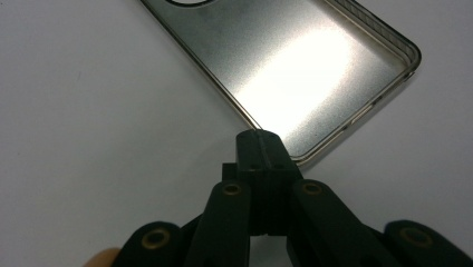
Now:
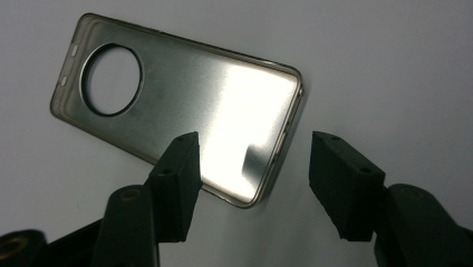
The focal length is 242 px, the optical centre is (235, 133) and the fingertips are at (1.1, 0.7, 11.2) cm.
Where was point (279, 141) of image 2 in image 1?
[361, 110]
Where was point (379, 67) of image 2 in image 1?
out of view
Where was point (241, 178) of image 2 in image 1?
[295, 130]
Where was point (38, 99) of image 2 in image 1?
out of view
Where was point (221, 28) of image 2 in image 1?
out of view
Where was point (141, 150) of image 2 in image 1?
[192, 50]
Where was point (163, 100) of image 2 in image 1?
[244, 15]
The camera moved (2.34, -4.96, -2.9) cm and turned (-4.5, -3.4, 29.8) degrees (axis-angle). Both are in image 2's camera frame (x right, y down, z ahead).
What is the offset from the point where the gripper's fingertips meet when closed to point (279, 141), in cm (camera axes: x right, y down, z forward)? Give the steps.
Match in image 1: (361, 110)
Lens distortion: small
With the camera's turn undone = (361, 110) rotated by (4.5, 3.4, -29.8) degrees = (347, 24)
Shift in y = 24 - 141 = -117 px
Pixels from centre = 24 - 133 = -109 px
Depth = (focal length * move down - pixels from centre * move ahead) / shift = (242 * (-4.96) - (-109) * (-2.9)) / (-117) = (-1200.32 - 316.1) / (-117) = -1516.42 / (-117) = 13.0 cm
Right of the camera = (x - centre x) * depth / focal length = (279 - 235) * 13.0 / 242 = 2.4 cm
Down from the camera = (y - centre y) * depth / focal length = (141 - 133) * 13.0 / 242 = 0.4 cm
Offset = (right, down, depth) - fingertips = (2.4, 0.4, 13.0) - (1.1, 0.7, 11.2) = (1.3, -0.3, 1.8) cm
Between the fingers? no
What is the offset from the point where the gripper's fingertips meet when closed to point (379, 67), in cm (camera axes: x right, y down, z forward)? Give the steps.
Match in image 1: out of view, so can't triangulate
Depth by eye ≈ 11.9 cm
Right of the camera = (x - centre x) * depth / focal length = (379 - 235) * 11.9 / 242 = 7.1 cm
Down from the camera = (y - centre y) * depth / focal length = (67 - 133) * 11.9 / 242 = -3.2 cm
Offset = (right, down, depth) - fingertips = (7.1, -3.2, 11.9) - (1.1, 0.7, 11.2) = (6.0, -3.9, 0.7) cm
Between the fingers? no
